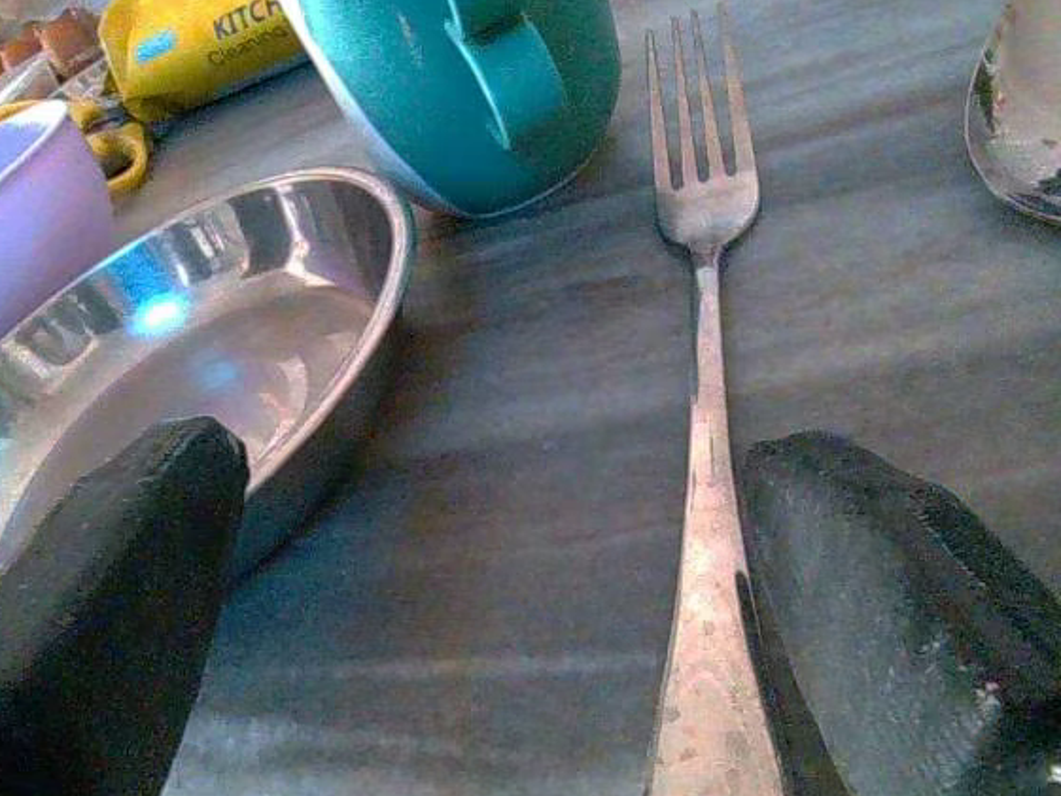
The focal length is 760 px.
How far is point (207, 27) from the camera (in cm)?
37.2
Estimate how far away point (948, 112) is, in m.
0.15
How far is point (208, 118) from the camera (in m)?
0.41
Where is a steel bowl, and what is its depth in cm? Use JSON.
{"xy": [248, 314], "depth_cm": 21.4}
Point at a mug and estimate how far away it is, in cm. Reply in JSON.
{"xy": [513, 87], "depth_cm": 14.7}
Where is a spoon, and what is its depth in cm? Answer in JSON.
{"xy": [1012, 116], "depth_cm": 12.8}
